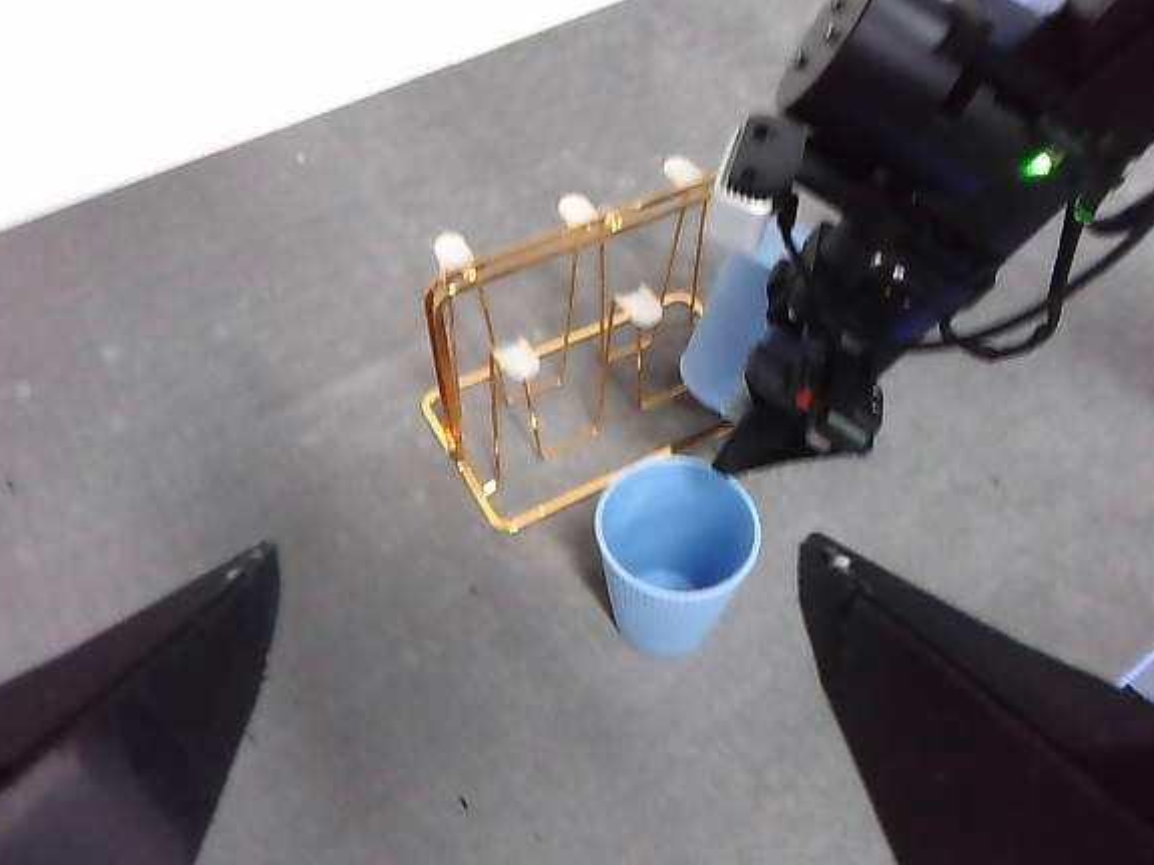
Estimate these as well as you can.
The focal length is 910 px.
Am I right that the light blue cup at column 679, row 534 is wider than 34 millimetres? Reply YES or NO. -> YES
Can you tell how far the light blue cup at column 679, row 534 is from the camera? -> 52 centimetres
